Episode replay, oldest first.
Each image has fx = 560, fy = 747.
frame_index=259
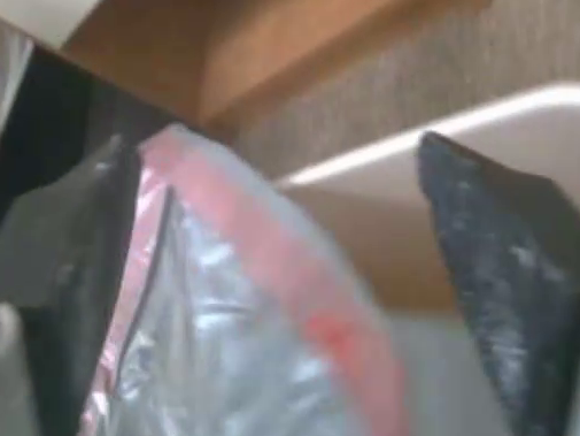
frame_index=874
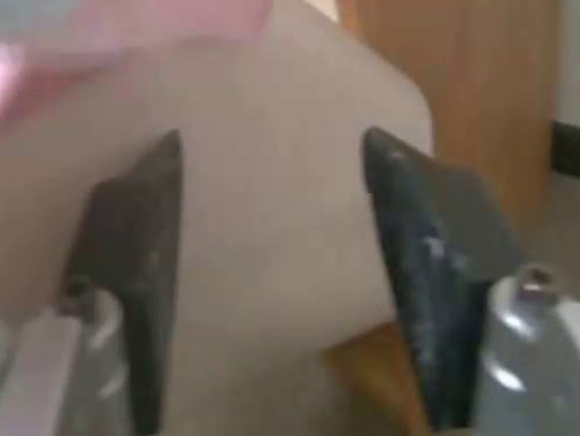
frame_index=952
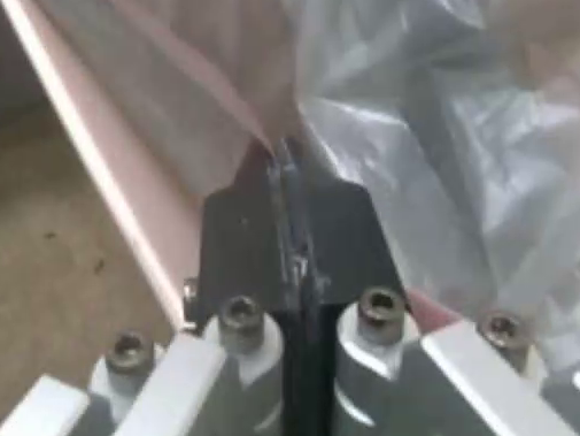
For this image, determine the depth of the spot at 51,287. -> Close to 65.2 centimeters.
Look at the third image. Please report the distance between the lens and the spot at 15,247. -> The spot at 15,247 sits about 66.4 centimeters away.
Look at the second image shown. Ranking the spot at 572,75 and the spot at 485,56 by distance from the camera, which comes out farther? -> It's the spot at 572,75.
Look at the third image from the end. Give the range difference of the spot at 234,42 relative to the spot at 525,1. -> 21.6 centimeters more distance.
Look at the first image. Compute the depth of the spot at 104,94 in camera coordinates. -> Around 76.5 centimeters.
